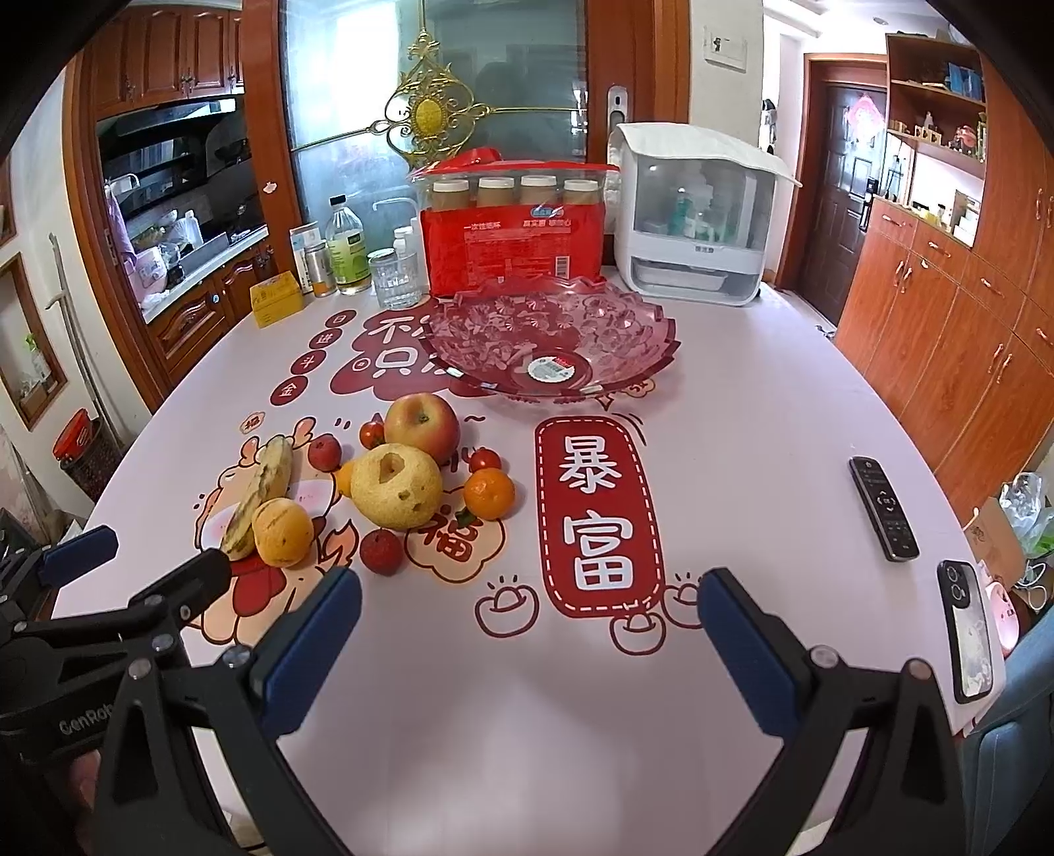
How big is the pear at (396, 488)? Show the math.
Real span ~ 6.7 cm
Edge pixels: (396, 442), (396, 530)
Span in pixels = 530 - 442 = 88 px
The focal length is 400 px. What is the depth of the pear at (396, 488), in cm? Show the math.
Depth = focal length * real span / span in pixels = 400 * 6.7 / 88 = 30.5 cm
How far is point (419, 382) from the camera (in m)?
0.461
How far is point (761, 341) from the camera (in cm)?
53.2
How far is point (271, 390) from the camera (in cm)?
46.8
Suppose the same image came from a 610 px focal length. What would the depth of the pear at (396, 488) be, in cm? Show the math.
Depth = focal length * real span / span in pixels = 610 * 6.7 / 88 = 46.4 cm
